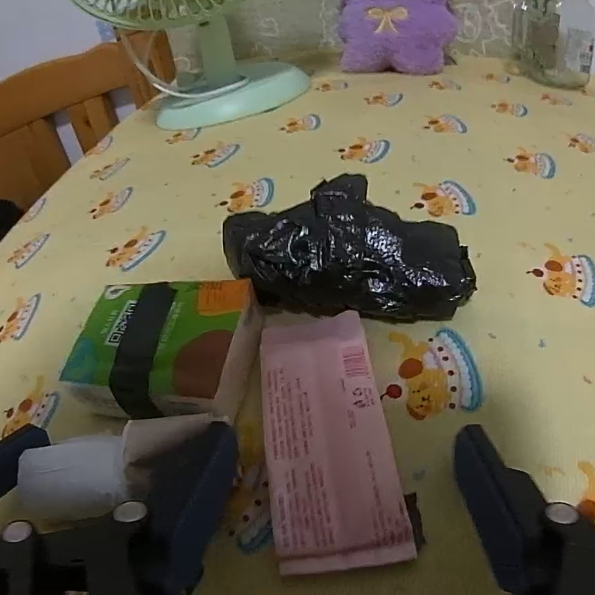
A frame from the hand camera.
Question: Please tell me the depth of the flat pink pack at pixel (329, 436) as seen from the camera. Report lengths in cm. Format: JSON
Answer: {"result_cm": 12.3}

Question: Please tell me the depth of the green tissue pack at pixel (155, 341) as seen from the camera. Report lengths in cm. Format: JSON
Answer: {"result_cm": 13.3}

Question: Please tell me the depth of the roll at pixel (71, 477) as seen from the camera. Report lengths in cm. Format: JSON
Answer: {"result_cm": 10.4}

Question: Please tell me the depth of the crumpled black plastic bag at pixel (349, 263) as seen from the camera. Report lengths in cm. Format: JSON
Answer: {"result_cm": 14.5}

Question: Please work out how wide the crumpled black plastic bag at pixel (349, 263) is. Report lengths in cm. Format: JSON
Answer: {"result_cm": 5.6}

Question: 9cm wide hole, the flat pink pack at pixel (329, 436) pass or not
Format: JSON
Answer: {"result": true}

